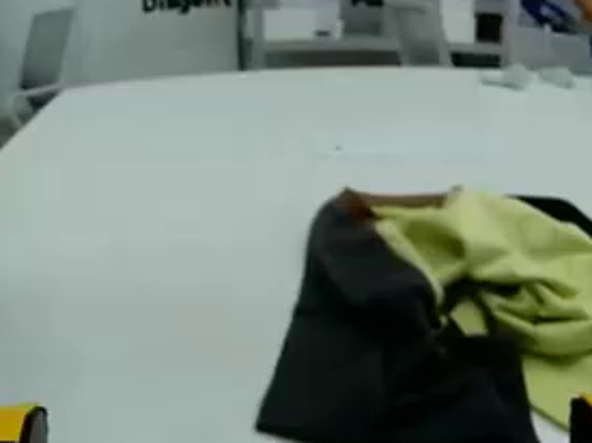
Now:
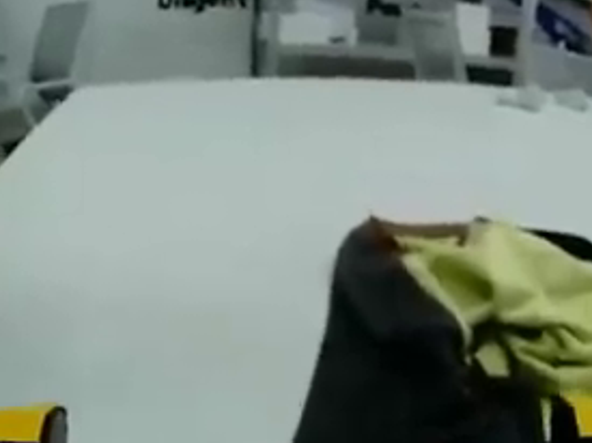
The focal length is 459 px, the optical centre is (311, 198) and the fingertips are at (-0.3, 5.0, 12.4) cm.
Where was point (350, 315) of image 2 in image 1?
[326, 285]
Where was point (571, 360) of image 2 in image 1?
[552, 316]
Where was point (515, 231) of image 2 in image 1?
[494, 196]
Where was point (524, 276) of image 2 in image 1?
[499, 235]
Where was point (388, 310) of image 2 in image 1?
[363, 278]
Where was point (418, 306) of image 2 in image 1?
[392, 270]
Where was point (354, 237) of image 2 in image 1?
[328, 210]
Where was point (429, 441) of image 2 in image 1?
[402, 402]
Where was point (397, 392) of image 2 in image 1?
[370, 356]
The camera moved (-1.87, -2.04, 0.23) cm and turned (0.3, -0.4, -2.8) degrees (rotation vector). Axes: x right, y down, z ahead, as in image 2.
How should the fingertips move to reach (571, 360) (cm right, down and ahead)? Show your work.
Match in image 1: (552, 316)
Lens distortion: too large to triangulate
Depth by eye ≈ 23.6 cm
Right of the camera ≈ 16.0 cm
Down from the camera ≈ 9.9 cm
From the fingertips = (right, down, depth) − fingertips = (16.0, 9.9, 23.6) − (-0.3, 5.0, 12.4) = (16.3, 4.9, 11.2) cm
Between the fingers? no
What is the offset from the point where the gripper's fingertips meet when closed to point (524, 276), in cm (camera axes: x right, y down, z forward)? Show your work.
Match in image 1: (499, 235)
Lens distortion: too large to triangulate
Depth by eye ≈ 29.2 cm
Right of the camera ≈ 14.8 cm
Down from the camera ≈ 5.4 cm
From the fingertips = (right, down, depth) − fingertips = (14.8, 5.4, 29.2) − (-0.3, 5.0, 12.4) = (15.1, 0.4, 16.8) cm
Between the fingers? no
